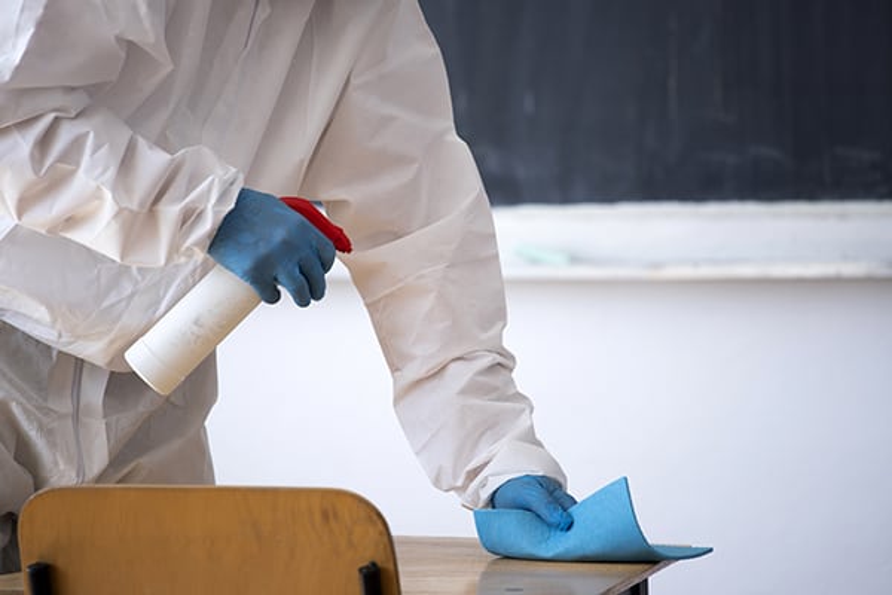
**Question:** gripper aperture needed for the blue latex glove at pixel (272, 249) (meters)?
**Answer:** 0.10 meters.

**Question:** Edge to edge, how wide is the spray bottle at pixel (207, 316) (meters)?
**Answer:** 0.06 meters.

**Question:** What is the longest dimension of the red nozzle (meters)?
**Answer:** 0.10 meters.

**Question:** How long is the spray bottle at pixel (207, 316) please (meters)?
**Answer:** 0.27 meters.

